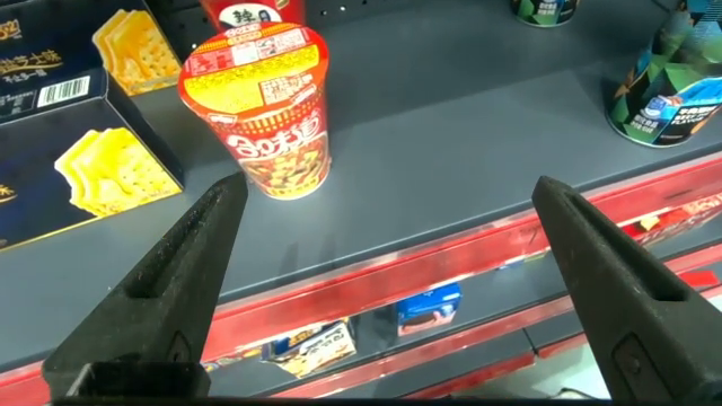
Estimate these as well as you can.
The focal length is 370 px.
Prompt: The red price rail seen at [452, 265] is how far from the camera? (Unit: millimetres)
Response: Roughly 289 millimetres

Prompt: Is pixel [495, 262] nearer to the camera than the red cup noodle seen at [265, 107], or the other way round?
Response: The red cup noodle seen at [265, 107]

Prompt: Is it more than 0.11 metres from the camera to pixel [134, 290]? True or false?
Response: False

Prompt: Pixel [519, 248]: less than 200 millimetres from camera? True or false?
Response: False

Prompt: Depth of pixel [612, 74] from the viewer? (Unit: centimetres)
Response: Roughly 35.8 centimetres

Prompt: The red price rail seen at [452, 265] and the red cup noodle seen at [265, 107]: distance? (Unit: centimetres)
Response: Roughly 17.9 centimetres

